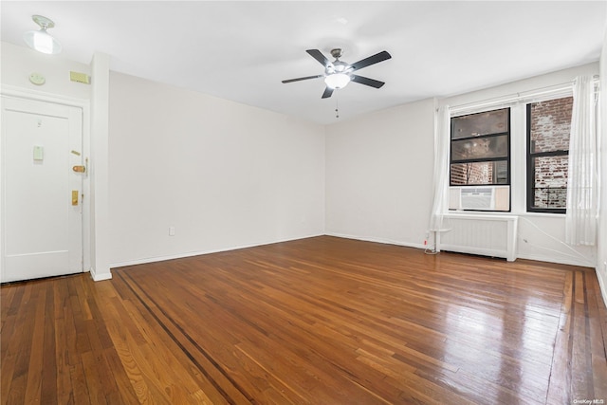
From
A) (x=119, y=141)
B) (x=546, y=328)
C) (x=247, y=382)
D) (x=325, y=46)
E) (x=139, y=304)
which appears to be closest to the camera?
(x=247, y=382)

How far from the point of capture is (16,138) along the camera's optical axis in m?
3.22

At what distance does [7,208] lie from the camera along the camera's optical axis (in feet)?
10.4

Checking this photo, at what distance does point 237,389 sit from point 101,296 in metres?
2.18

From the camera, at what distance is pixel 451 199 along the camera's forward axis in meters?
5.23

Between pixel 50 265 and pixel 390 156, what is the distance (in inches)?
226

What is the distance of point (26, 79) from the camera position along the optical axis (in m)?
3.27

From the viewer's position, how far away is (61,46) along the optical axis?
3045 mm

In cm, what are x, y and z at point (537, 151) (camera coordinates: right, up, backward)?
(364, 80, -433)

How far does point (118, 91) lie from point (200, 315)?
344 centimetres

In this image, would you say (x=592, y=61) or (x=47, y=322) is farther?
(x=592, y=61)

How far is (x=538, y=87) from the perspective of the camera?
416 centimetres

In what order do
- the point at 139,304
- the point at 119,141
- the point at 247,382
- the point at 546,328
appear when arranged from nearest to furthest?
the point at 247,382
the point at 546,328
the point at 139,304
the point at 119,141

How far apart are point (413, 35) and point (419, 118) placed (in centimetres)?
249

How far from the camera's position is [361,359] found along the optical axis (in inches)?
68.6

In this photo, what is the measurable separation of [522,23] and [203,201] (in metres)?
4.81

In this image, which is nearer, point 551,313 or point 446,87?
point 551,313

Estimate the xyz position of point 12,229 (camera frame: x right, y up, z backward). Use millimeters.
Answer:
(-3359, -307, -3213)

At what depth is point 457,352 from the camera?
1.83 meters

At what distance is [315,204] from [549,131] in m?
4.53

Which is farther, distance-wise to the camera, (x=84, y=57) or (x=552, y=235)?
(x=552, y=235)

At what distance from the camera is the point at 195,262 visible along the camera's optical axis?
4266mm

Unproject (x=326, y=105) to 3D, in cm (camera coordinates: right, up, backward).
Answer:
(46, 192, -553)
